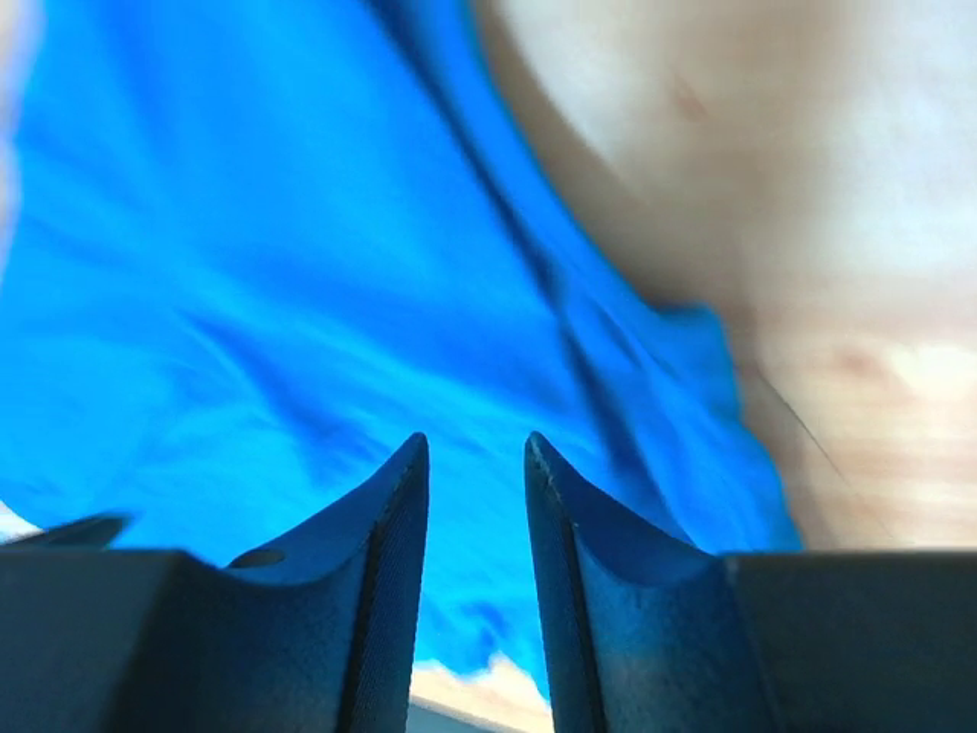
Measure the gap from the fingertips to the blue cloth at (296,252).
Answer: Roughly 4.1 inches
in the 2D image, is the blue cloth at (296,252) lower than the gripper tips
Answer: No
